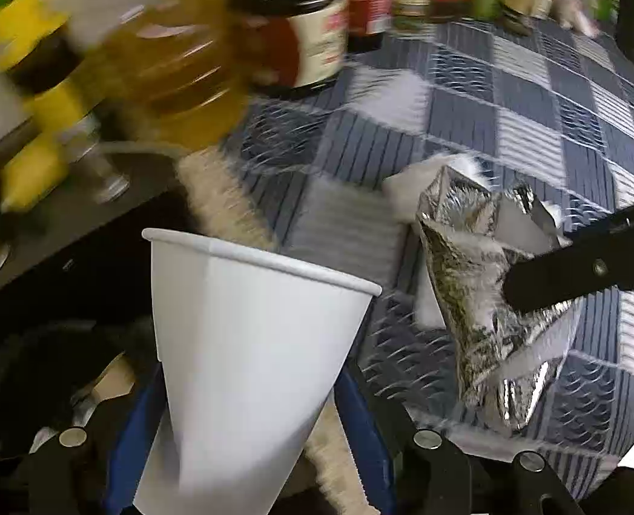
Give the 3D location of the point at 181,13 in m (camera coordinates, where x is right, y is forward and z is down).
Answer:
(-0.080, 0.194, -0.161)

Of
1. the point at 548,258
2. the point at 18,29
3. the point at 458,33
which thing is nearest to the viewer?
the point at 548,258

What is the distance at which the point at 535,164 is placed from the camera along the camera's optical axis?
30.2cm

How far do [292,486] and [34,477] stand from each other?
19.0 cm

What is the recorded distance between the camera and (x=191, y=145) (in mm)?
285

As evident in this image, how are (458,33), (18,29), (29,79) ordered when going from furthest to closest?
(458,33) > (29,79) > (18,29)

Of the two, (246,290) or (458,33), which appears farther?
(458,33)

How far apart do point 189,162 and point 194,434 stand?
0.25m

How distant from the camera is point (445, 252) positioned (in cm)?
14.6

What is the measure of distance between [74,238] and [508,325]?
1.025ft

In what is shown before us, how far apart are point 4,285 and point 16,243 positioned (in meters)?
0.04

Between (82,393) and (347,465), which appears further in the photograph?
(82,393)

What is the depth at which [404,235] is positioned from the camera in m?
0.27

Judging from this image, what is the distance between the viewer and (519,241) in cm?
13.1

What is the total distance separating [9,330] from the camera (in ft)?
0.96

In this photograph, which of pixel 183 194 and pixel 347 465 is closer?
pixel 347 465

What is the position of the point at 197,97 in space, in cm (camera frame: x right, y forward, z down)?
(-8.5, 24.9, -12.0)

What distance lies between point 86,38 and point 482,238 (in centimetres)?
25.2

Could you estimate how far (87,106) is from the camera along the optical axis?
0.24 meters

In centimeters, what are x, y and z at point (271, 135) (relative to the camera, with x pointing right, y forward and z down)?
(-3.6, 30.1, -10.3)

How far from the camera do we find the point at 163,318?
0.09 meters

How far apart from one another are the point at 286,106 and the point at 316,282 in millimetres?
271

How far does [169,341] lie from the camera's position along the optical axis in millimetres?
85
